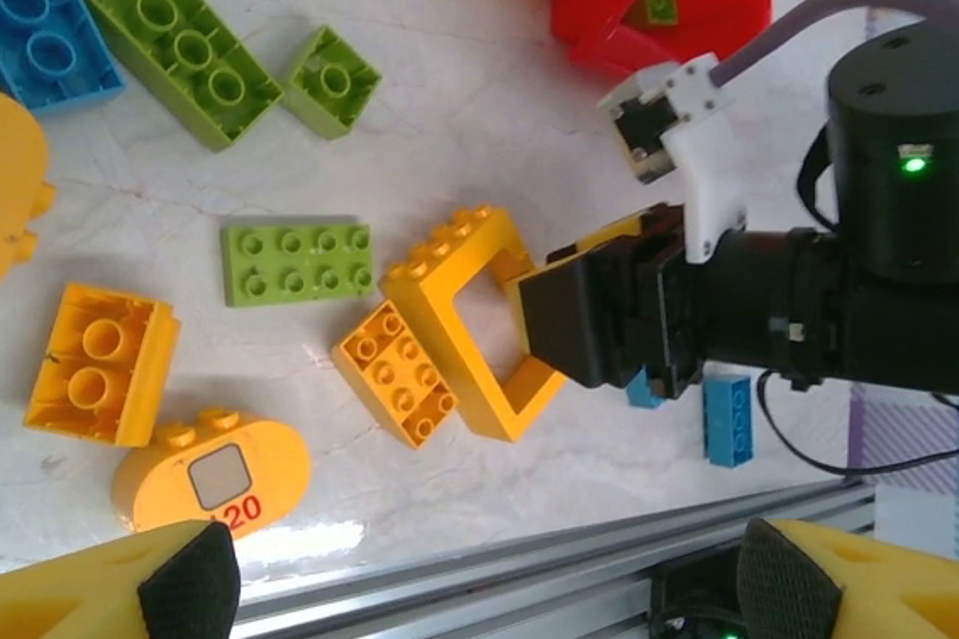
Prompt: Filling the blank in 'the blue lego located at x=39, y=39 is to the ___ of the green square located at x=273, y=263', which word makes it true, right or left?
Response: Left

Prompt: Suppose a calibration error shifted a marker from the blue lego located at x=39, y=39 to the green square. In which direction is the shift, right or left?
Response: Right

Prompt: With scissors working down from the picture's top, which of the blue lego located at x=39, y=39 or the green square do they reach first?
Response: The blue lego

